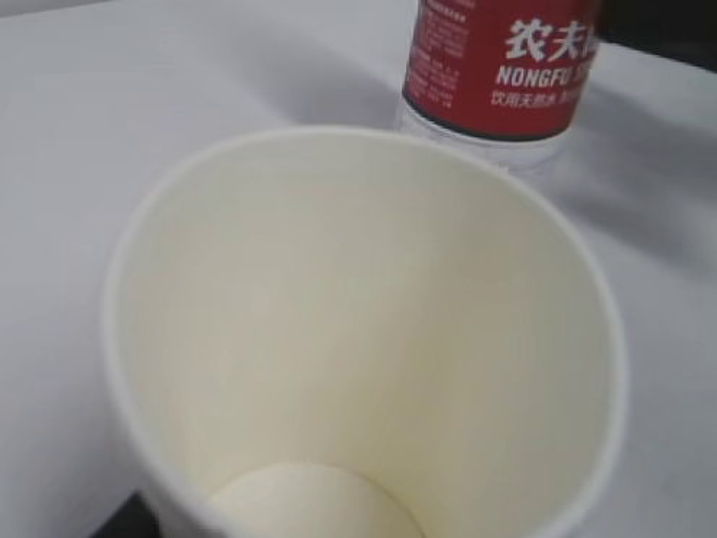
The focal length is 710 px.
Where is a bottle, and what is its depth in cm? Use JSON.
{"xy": [496, 73], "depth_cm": 18.8}
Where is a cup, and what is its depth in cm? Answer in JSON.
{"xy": [365, 346], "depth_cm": 12.3}
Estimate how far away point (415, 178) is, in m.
0.10
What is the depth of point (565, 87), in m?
0.20
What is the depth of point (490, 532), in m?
0.10
